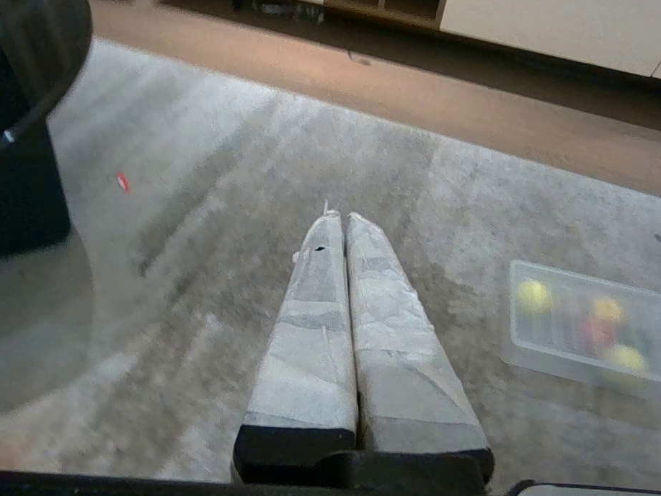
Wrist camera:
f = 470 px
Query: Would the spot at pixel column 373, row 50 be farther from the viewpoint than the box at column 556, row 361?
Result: Yes.
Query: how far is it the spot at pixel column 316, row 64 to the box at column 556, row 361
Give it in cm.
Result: Approx. 107.3 cm.
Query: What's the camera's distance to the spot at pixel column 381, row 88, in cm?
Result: Approx. 138.0 cm.
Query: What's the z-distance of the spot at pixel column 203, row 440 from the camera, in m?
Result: Approx. 0.693 m.
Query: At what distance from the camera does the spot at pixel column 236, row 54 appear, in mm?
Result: Approx. 1442 mm.
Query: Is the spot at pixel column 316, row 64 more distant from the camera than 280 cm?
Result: No.
